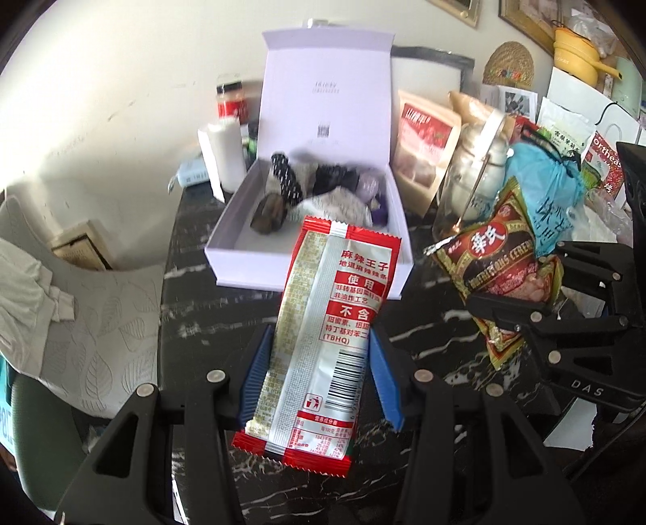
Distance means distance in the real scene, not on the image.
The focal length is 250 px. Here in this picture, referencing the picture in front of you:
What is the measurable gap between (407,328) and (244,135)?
1.884 ft

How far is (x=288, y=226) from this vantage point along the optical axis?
36.6 centimetres

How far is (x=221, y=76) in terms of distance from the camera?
46.1cm

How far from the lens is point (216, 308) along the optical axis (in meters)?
0.298

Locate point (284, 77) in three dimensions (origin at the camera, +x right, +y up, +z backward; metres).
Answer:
(-0.062, 0.318, -0.339)

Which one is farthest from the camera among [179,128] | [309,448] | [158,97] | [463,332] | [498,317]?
[179,128]

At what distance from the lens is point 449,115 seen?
0.831 ft

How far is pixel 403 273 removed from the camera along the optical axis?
0.273 meters

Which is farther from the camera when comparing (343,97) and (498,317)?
(343,97)

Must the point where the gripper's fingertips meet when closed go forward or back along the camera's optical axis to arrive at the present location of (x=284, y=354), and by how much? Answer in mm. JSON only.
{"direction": "back", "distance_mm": 22}

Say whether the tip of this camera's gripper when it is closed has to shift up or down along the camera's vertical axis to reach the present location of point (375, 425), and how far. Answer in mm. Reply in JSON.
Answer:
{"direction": "down", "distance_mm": 131}

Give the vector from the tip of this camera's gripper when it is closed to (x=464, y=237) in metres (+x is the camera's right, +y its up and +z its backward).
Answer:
(0.092, 0.050, -0.009)

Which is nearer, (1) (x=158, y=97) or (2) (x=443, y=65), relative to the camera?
(2) (x=443, y=65)

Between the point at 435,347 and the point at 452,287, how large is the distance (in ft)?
0.331

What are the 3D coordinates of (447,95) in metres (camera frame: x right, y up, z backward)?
(0.233, 0.304, -0.335)

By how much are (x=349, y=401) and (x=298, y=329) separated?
0.136ft

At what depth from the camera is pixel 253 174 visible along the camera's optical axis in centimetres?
40.1

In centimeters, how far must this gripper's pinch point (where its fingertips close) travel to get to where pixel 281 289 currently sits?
19.3

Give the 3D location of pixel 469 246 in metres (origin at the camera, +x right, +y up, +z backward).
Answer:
(0.093, 0.010, -0.135)

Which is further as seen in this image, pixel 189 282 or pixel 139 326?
pixel 139 326

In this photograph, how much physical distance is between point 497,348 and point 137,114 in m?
0.825

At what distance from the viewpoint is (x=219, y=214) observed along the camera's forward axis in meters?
0.421

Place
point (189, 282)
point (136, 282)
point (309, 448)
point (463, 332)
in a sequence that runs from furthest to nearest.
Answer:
point (136, 282) → point (189, 282) → point (463, 332) → point (309, 448)

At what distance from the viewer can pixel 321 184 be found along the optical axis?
38.2 cm

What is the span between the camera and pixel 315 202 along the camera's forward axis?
0.337 m

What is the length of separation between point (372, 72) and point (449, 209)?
0.268 metres

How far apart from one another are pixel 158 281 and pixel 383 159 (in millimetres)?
759
